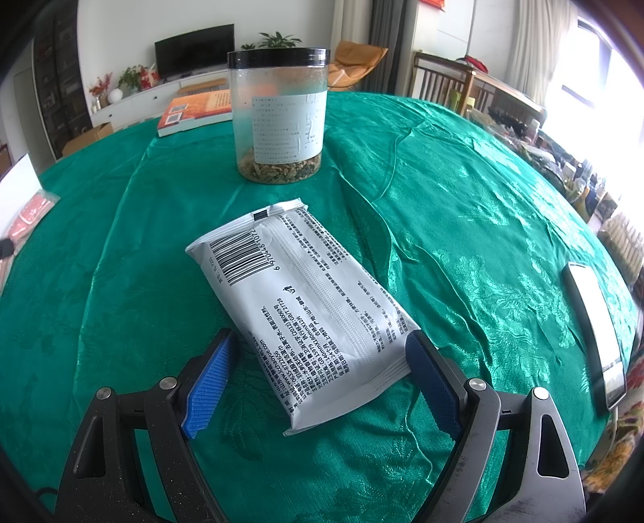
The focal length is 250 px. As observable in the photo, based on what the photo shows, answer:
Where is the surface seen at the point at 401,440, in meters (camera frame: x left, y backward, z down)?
(-0.038, -0.090, 0.080)

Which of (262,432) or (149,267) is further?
(149,267)

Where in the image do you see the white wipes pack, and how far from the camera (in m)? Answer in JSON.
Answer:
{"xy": [297, 297], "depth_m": 0.114}

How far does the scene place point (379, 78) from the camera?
74.57 inches

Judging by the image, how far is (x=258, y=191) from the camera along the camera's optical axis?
0.655ft

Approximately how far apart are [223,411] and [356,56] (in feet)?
7.900

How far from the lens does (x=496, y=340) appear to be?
0.391ft

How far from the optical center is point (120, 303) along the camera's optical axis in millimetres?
125

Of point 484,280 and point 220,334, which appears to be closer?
point 220,334

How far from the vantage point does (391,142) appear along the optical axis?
287 mm

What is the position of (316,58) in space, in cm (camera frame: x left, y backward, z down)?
(0.2, -13.6, -15.4)

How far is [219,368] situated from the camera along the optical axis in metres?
0.087

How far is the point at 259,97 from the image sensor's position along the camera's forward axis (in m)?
0.148

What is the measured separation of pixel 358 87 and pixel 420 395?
2.721 metres

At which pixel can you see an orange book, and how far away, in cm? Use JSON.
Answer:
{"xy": [193, 111], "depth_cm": 30.9}

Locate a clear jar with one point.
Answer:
(280,117)

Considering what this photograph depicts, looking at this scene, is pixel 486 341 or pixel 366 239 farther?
pixel 366 239

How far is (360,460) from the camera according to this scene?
0.084m

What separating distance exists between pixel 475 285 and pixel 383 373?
9.9 cm
